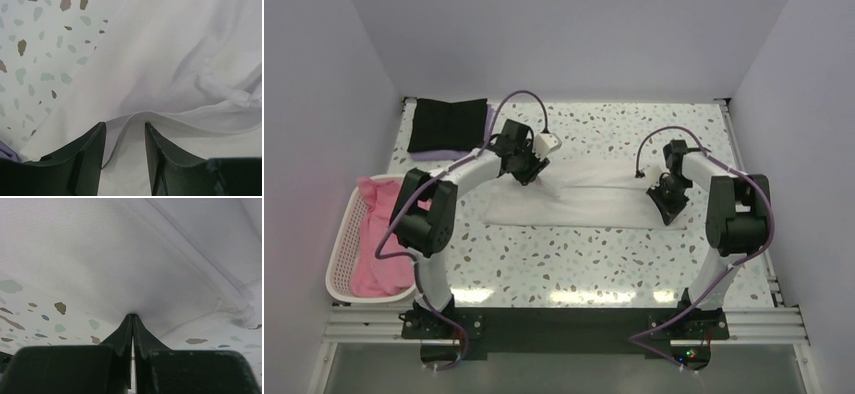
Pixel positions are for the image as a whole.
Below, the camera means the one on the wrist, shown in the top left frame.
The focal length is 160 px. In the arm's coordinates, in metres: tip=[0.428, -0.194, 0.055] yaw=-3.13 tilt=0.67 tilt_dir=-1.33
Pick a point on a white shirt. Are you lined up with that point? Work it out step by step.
White shirt: at (163, 61)
Going straight down, the gripper lands at: (132, 114)
Error right in the image ≈ 0.034 m
Error up in the image ≈ 0.060 m
Image right, in the arm's axes = (cos(yaw), sin(yaw)) = (cos(-3.13), sin(-3.13)) = (-1.000, -0.012)
Image up, in the arm's axes = (-sin(yaw), cos(yaw)) = (0.012, -1.000)
Move = error right × image right + error up × image up = 0.034 × (-1.000, -0.012) + 0.060 × (0.012, -1.000) = (-0.033, -0.060) m
New position = tip + move = (0.428, -0.194) + (-0.033, -0.060) = (0.395, -0.254) m
Distance to move = √((-0.033)² + (-0.060)²) = 0.068 m
Lined up (within 0.02 m)? 0.068 ≥ 0.02, so no
